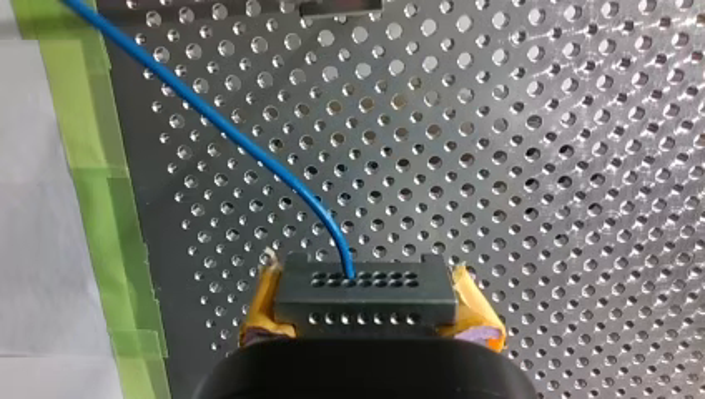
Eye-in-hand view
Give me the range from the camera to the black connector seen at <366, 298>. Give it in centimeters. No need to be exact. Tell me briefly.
Looking through the camera, the black connector seen at <366, 298> is about 11 cm away.
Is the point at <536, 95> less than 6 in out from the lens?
No.
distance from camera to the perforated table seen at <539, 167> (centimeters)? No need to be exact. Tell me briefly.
Measured from the camera, the perforated table seen at <539, 167> is 32 cm away.
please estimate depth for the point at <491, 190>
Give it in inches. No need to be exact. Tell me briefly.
The camera is separated from the point at <491, 190> by 13 in.
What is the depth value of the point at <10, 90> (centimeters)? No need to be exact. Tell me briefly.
Seen from the camera, the point at <10, 90> lies at a depth of 32 cm.
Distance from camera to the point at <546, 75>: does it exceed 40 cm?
No.
